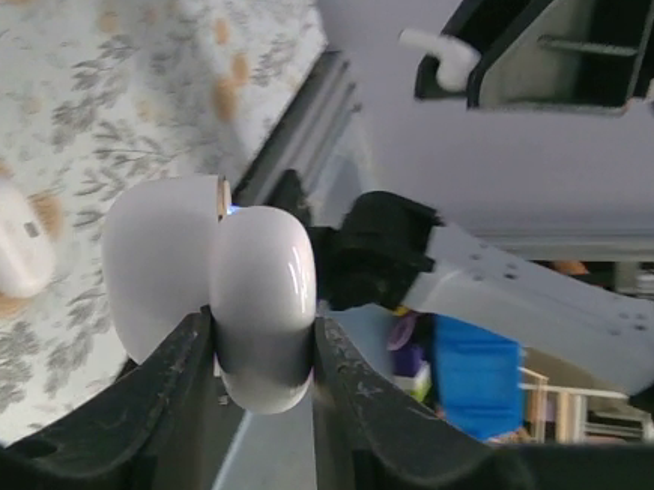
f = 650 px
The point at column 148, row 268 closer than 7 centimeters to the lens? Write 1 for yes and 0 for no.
0
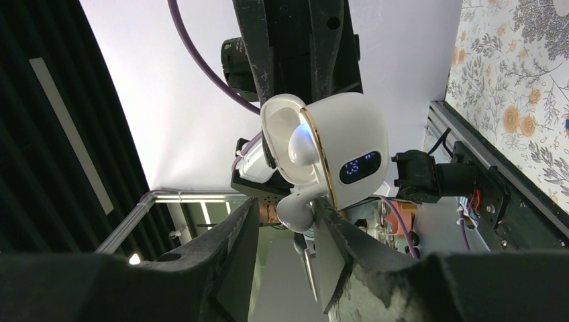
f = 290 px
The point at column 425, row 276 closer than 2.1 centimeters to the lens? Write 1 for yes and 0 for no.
0
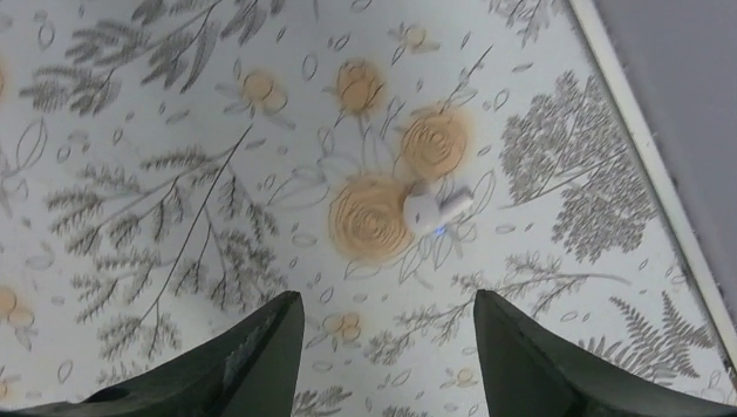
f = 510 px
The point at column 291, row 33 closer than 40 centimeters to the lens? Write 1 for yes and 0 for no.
1
